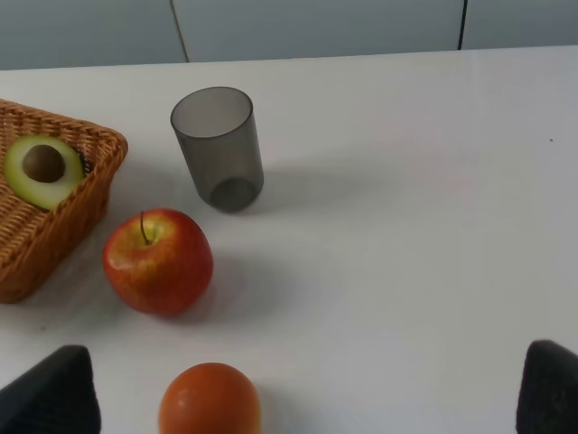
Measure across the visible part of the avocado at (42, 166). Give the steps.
Actual size ≈ 6.4 cm
Opposite edges: (18, 195), (63, 143)
Size in pixels = √((63 - 18)² + (195 - 143)²) = 69 px
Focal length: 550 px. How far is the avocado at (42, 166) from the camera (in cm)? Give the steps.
Distance from the camera = focal length × actual size / size in pixels = 550 × 6.4 / 69 = 51.0 cm
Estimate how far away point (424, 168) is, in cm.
53.0
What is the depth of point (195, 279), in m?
0.414
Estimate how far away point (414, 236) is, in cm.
47.6
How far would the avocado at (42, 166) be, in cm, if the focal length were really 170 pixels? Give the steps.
Distance from the camera = focal length × actual size / size in pixels = 170 × 6.4 / 69 = 15.8 cm
